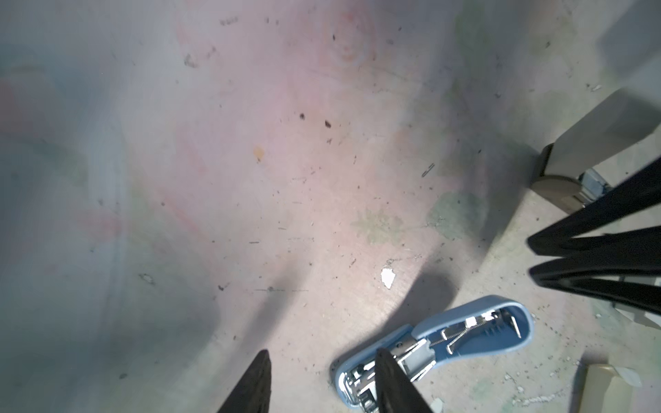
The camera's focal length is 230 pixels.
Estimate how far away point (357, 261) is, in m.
0.14
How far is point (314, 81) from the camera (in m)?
0.14
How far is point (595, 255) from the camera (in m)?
0.12
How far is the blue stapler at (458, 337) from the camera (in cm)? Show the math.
Actual size ≈ 11.5 cm
Edge pixels: (337, 391), (526, 308)
Size in pixels = √((526 - 337)² + (391 - 308)²) = 206 px
Distance = focal length · actual size / size in pixels = 230 · 11.5 / 206 = 12.8 cm
